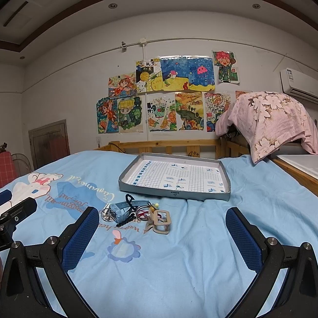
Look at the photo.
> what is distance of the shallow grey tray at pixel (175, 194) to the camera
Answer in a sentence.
The shallow grey tray at pixel (175, 194) is at a depth of 425mm.
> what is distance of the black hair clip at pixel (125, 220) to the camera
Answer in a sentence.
The black hair clip at pixel (125, 220) is at a depth of 348mm.
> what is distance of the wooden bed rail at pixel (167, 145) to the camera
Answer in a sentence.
The wooden bed rail at pixel (167, 145) is at a depth of 1385mm.
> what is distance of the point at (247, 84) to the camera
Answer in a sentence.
The point at (247, 84) is at a depth of 1169mm.
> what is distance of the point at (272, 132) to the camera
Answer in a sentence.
The point at (272, 132) is at a depth of 519mm.
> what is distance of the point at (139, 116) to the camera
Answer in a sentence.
The point at (139, 116) is at a depth of 1413mm.
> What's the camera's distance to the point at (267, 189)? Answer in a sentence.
The z-distance from the camera to the point at (267, 189) is 336mm.
